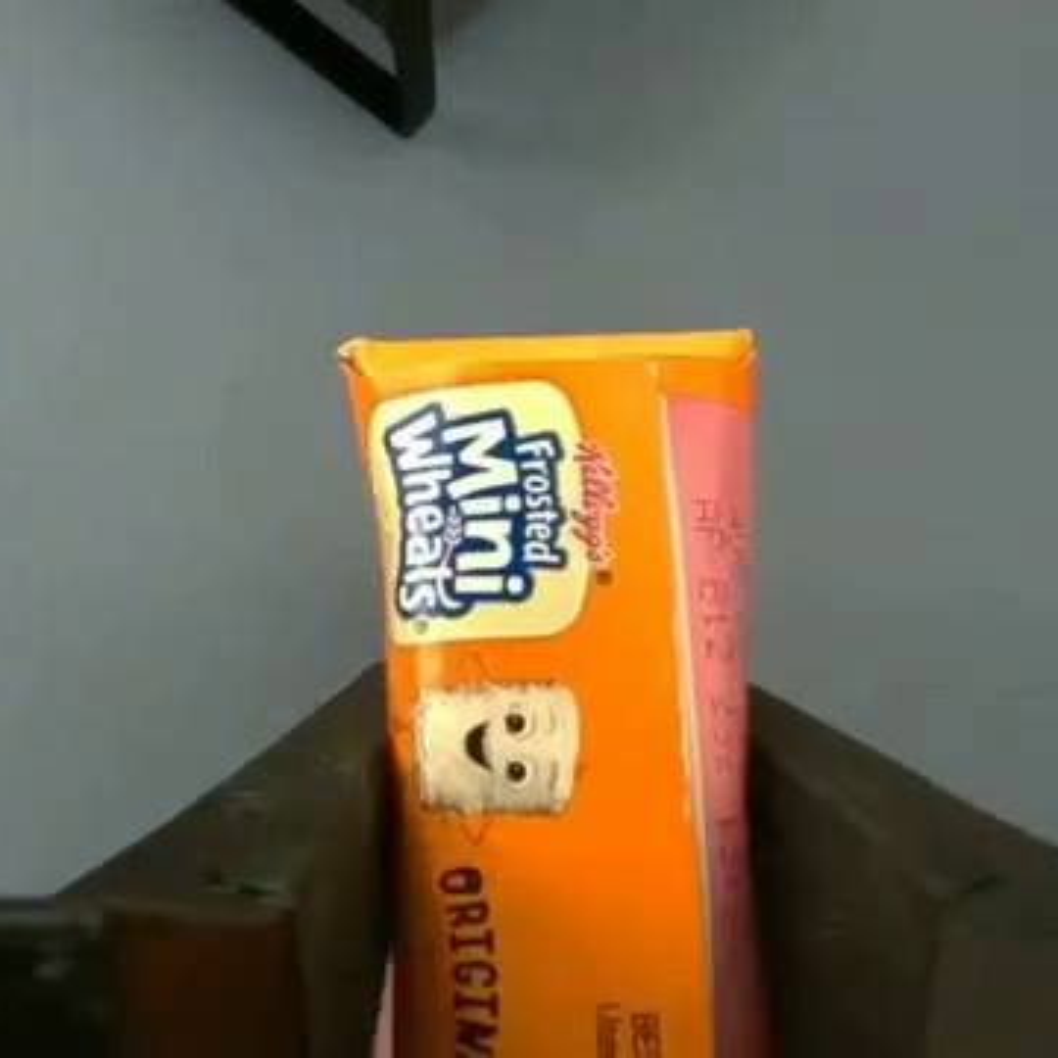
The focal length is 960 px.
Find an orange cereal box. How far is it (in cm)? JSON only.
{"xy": [556, 445], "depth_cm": 8.3}
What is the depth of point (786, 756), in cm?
8.0
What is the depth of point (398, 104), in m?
0.22
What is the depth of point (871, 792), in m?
0.07
